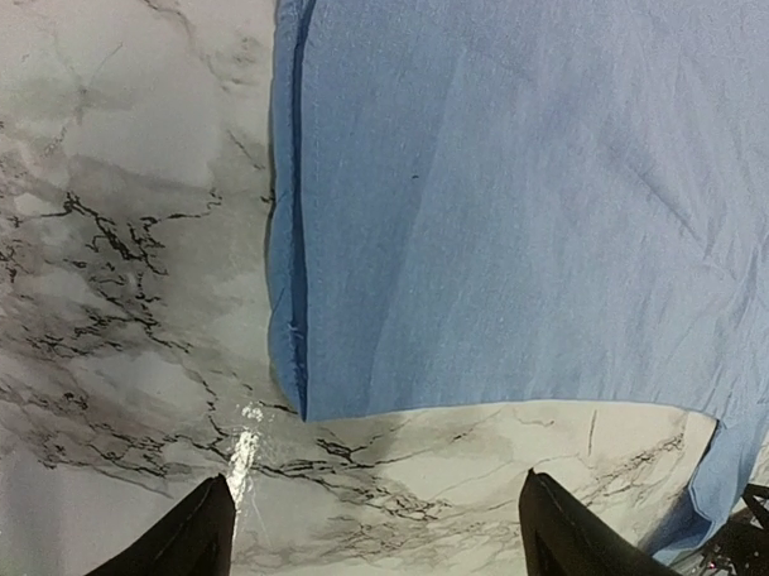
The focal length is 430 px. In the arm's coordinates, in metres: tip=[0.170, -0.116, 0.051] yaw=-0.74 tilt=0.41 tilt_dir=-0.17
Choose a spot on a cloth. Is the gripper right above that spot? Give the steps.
Cloth: at (523, 153)
Spot straight below the gripper: (329, 416)
Error right in the image: about 0.075 m
Error up in the image: about 0.086 m
Image right, in the arm's axes = (cos(yaw), sin(yaw)) = (cos(-0.74), sin(-0.74)) = (0.738, -0.674)
Image up, in the arm's axes = (-sin(yaw), cos(yaw)) = (0.674, 0.738)
Move = error right * image right + error up * image up = 0.075 * (0.738, -0.674) + 0.086 * (0.674, 0.738) = (0.113, 0.013) m
New position = tip + move = (0.170, -0.116) + (0.113, 0.013) = (0.283, -0.103) m
Length of the move = sqrt(0.113^2 + 0.013^2) = 0.114 m
Lined up (within 0.02 m)? 0.114 >= 0.02, so no
